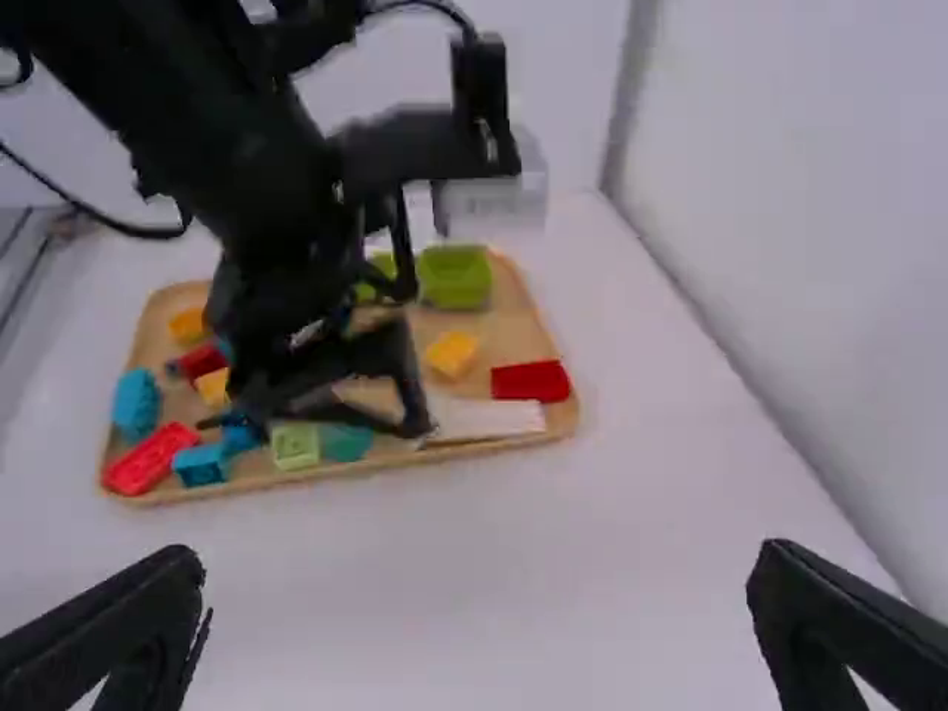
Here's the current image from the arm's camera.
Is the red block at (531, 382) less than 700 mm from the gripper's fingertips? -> yep
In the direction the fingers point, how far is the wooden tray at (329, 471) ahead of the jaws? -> 29.0 cm
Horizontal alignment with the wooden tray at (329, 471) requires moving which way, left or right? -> left
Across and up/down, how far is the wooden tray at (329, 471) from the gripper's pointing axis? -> left: 11.3 cm; down: 19.4 cm
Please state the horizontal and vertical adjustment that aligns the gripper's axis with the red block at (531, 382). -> right: 4.5 cm; down: 16.1 cm
